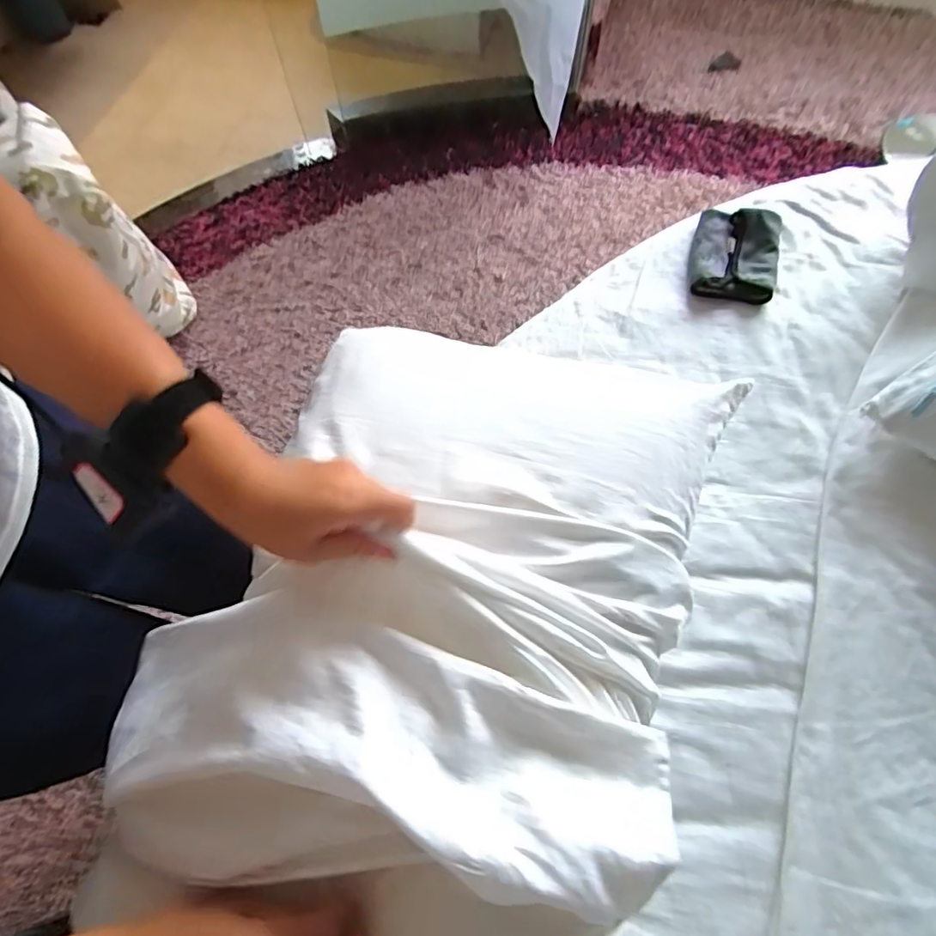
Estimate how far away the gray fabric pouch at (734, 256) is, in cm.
72.0
